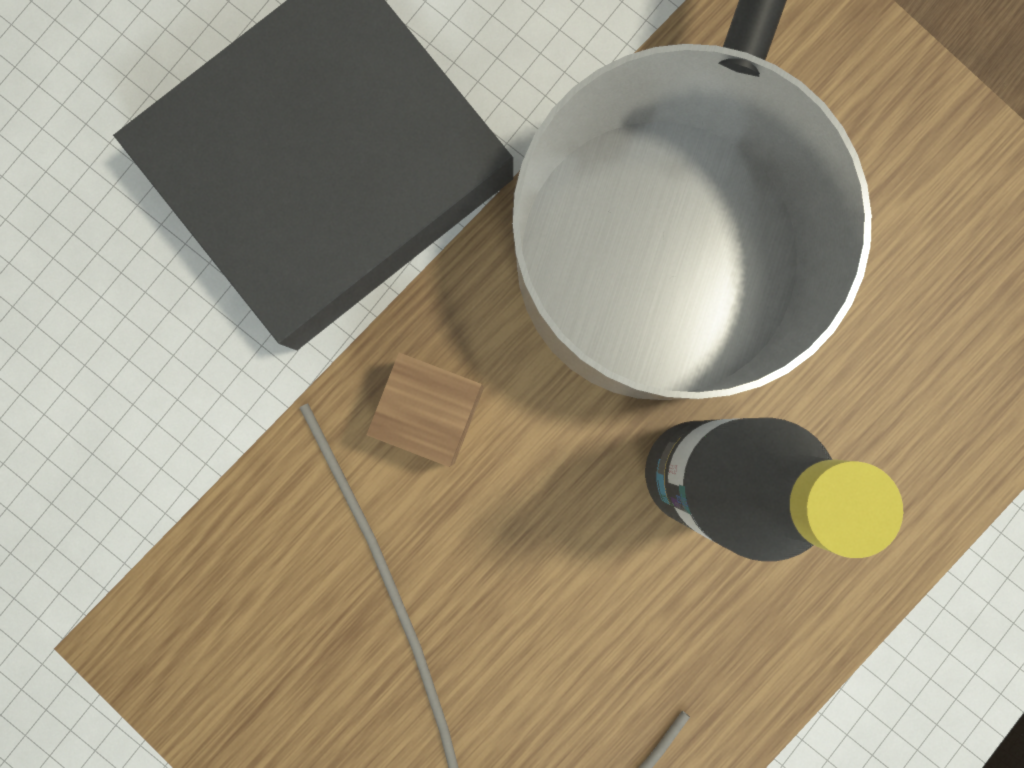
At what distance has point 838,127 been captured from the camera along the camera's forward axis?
1.370ft

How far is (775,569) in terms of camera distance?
501mm

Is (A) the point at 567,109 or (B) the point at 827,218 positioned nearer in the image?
(A) the point at 567,109

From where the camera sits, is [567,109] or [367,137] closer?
[567,109]

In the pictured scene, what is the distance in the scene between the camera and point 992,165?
51.3 cm

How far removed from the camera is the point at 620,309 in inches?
19.86

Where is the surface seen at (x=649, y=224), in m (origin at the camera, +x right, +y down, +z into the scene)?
(0.080, -0.092, 0.507)

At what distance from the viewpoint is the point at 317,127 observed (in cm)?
47.0

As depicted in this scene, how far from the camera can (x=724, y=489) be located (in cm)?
34.6

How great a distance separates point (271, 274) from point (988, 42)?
1.218 metres

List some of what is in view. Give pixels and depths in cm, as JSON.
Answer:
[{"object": "pot", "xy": [691, 219], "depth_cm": 50.7}, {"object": "box", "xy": [317, 159], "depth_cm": 46.9}]

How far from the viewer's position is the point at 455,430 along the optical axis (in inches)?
18.04

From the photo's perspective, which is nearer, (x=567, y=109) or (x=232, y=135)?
(x=567, y=109)

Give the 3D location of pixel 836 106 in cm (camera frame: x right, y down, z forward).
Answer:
(19.1, -16.3, 51.5)

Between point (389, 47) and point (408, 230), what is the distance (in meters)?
0.100

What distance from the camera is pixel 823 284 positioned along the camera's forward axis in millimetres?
457

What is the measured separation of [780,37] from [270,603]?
443 millimetres

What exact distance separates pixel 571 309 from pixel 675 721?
24.0cm
